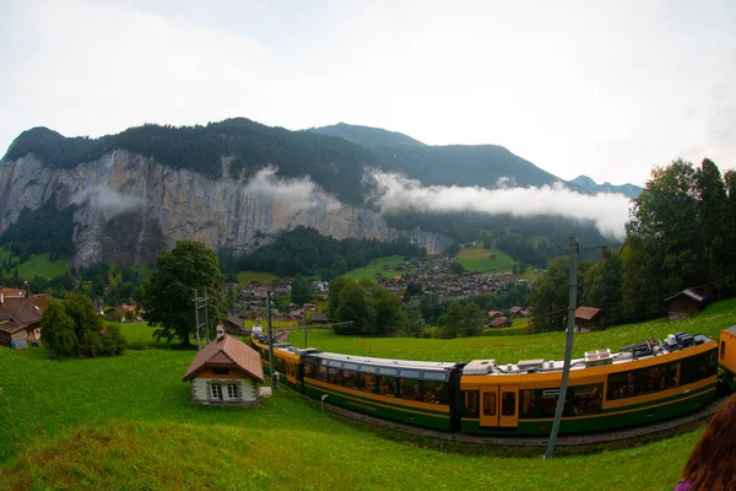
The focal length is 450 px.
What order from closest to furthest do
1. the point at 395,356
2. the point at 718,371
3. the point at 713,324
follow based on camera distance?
the point at 718,371, the point at 713,324, the point at 395,356

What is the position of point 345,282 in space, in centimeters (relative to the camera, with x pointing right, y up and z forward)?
(-386, -636, 7575)

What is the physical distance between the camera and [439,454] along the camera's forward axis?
16.5 metres

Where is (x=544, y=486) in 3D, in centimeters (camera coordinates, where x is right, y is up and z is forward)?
(457, -626, 1156)

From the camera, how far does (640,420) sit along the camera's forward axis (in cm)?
1638

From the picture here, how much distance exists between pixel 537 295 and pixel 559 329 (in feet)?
24.6

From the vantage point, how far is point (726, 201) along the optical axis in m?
37.9

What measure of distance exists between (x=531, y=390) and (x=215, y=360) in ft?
48.2

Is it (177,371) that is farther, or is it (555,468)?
(177,371)

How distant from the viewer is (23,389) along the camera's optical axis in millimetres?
20094

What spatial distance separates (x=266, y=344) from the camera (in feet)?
123

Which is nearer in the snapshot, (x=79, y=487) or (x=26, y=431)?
(x=79, y=487)

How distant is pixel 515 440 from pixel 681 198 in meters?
34.6

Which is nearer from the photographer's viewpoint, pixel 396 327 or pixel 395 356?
pixel 395 356

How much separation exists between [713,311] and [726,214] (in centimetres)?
969

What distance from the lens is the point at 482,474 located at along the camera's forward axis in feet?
44.4

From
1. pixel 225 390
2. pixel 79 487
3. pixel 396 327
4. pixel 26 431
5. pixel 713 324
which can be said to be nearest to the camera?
pixel 79 487

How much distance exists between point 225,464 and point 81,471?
317cm

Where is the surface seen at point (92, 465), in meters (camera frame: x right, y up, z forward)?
(-5.87, -4.69, 9.48)

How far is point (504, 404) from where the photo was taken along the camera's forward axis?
17094mm

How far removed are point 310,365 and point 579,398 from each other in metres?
14.4

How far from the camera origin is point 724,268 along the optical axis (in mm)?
36844

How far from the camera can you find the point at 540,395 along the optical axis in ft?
54.4
